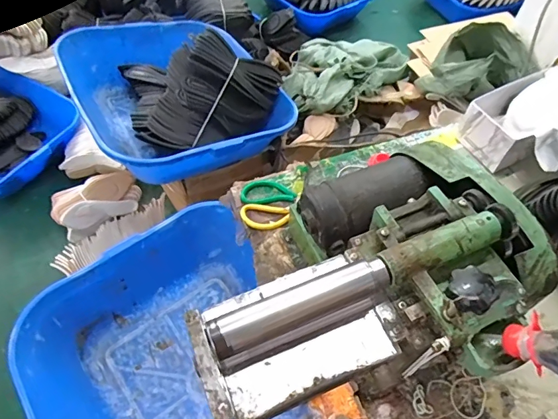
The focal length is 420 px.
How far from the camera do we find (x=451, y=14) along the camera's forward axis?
7.323ft

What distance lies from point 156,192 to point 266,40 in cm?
82.4

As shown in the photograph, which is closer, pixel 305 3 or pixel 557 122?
pixel 557 122

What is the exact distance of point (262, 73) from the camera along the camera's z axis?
113.6 centimetres

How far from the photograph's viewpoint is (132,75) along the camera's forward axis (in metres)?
1.243

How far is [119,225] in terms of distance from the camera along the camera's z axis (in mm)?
1293

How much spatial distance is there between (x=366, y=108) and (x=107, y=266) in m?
1.002

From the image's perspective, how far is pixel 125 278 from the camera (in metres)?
0.904

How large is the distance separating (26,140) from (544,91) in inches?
70.05

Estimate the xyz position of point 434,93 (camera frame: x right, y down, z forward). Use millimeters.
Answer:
(500, -374, 1340)

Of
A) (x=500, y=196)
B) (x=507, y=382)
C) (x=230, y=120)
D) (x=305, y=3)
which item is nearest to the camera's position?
(x=500, y=196)

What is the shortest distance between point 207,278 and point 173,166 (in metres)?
0.278

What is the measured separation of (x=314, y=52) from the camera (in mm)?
1505

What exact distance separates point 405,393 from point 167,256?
587 mm

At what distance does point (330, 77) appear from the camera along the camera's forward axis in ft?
4.385

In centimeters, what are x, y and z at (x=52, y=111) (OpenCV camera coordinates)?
(-96.3, -41.5, 176.6)

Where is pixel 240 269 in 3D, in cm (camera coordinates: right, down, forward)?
(-9.1, 14.1, 97.8)

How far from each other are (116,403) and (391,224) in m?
0.697

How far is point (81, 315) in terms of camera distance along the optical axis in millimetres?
860

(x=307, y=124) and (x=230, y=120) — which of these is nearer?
(x=230, y=120)

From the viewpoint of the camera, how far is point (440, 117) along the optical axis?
1.288 m

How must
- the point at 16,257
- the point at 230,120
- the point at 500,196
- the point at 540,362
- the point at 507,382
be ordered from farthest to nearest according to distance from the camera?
the point at 16,257 → the point at 230,120 → the point at 507,382 → the point at 500,196 → the point at 540,362

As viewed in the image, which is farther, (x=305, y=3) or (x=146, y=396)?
(x=305, y=3)
